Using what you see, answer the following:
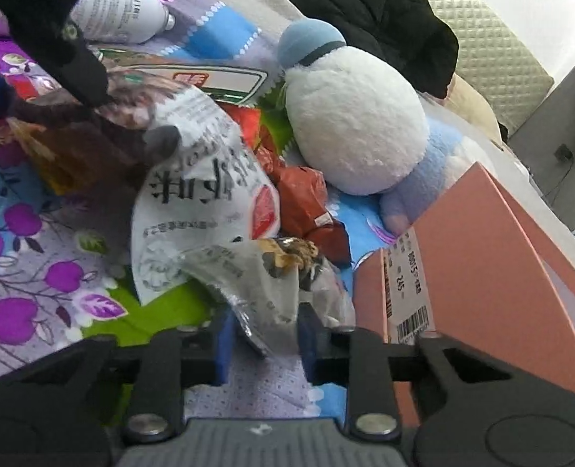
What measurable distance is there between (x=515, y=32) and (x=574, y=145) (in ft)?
2.334

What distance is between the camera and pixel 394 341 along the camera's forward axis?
0.186m

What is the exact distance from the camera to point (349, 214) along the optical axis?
0.319 meters

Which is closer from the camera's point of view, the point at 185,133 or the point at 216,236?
the point at 185,133

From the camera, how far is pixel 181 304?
0.172 meters

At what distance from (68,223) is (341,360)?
0.465 feet

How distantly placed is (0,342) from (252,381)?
105 mm

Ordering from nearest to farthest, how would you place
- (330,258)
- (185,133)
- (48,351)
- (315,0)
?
(48,351) < (185,133) < (330,258) < (315,0)

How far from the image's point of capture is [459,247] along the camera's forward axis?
183mm

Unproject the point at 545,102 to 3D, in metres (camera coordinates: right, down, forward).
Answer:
(1.336, -0.651, 1.608)

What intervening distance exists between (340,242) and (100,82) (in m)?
0.168

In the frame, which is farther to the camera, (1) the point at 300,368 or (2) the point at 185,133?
(1) the point at 300,368

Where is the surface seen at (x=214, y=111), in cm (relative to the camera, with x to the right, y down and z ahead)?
(-3.2, -5.4, 16.4)

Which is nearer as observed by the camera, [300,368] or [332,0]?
[300,368]

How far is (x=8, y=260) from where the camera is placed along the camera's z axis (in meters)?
0.133

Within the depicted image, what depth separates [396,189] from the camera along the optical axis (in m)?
0.337

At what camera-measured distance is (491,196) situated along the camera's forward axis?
0.594ft

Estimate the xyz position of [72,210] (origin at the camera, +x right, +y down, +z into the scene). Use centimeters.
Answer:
(-10.5, -1.1, 17.1)

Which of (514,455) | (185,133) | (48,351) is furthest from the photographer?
(185,133)

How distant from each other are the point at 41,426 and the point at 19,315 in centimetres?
9.4

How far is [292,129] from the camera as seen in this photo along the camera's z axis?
1.166 ft

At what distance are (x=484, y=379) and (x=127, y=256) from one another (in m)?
0.156

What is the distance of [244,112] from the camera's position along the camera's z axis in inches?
9.53
